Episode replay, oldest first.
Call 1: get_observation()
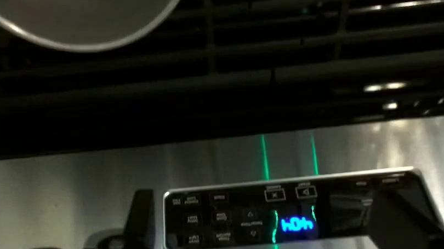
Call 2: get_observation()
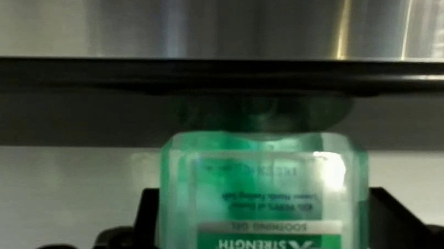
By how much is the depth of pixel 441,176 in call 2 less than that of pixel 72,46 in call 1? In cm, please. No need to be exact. 8 cm
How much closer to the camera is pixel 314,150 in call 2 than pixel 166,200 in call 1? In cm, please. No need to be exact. 26 cm
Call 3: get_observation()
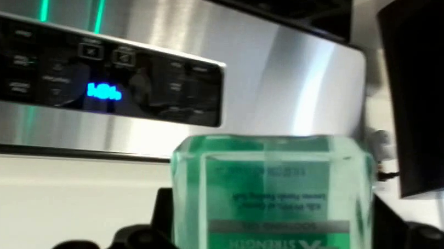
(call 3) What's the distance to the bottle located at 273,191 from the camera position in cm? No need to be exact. 13 cm
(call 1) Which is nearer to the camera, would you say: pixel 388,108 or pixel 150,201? pixel 150,201
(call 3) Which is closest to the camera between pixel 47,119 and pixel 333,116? pixel 47,119
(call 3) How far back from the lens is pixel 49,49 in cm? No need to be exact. 33 cm
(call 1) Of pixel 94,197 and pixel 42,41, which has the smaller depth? pixel 42,41
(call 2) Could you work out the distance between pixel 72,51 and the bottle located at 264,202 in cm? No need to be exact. 8 cm
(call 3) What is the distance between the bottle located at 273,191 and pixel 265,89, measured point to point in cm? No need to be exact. 34 cm
